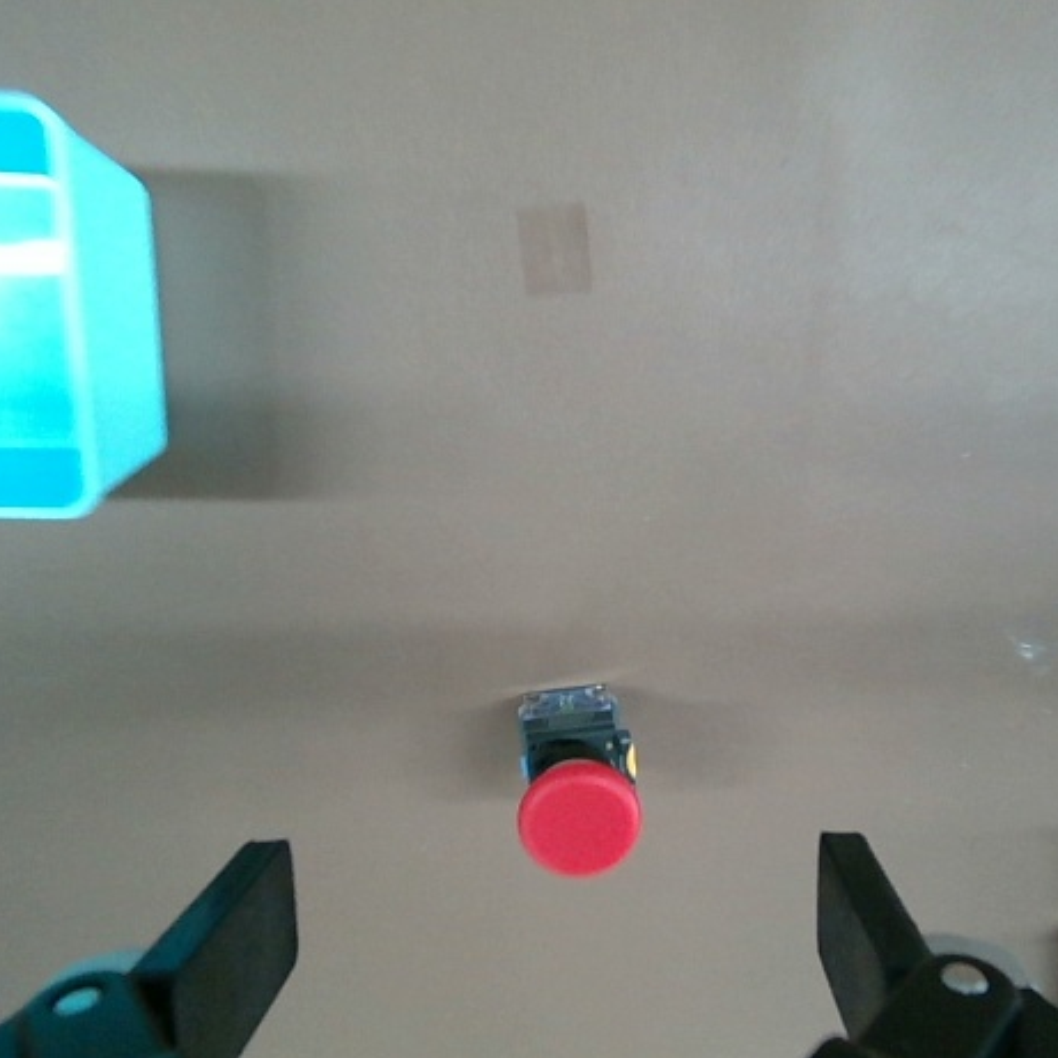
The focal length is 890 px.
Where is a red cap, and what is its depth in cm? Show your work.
Position in the image: (581, 808)
Opposite edges: (519, 818), (639, 818)
Apparent size = 639 - 519 = 120 px
Actual size: about 3.7 cm
Depth = focal length * actual size / apparent size = 890 * 3.7 / 120 = 27.4 cm
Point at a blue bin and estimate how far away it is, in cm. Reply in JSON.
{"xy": [21, 398], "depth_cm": 30.1}
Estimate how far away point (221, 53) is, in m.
0.286
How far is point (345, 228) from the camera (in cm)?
30.1
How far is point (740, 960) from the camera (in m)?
0.379
